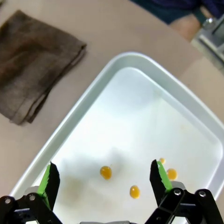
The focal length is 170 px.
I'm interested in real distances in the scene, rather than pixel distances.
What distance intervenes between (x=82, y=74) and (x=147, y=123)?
0.417ft

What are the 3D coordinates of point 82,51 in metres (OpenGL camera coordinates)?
(-0.044, 0.092, -0.249)

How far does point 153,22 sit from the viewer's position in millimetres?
312

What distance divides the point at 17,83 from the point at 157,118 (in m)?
0.220

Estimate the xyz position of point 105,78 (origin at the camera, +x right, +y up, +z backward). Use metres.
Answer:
(-0.009, 0.049, -0.249)

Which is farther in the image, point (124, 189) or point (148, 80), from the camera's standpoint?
point (148, 80)

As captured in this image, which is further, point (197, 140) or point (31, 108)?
point (197, 140)

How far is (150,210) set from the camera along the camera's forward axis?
241mm

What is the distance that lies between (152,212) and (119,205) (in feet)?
0.193

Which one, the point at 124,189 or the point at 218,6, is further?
the point at 218,6

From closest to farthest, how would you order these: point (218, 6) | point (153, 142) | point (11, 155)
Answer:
1. point (11, 155)
2. point (153, 142)
3. point (218, 6)

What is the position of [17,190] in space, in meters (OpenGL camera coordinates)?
(-0.122, -0.103, -0.182)

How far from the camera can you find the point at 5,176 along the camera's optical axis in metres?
0.207

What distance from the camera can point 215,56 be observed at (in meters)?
1.496

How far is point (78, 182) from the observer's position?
227 millimetres

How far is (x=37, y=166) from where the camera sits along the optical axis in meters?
0.203

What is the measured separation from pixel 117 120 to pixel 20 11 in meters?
0.266

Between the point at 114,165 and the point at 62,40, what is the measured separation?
209 mm

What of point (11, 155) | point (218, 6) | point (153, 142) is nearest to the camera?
point (11, 155)

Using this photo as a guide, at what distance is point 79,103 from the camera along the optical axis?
22.1cm

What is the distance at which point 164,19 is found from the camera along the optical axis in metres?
0.407

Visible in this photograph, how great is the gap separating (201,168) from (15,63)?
36.2cm

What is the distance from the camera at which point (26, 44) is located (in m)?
0.235
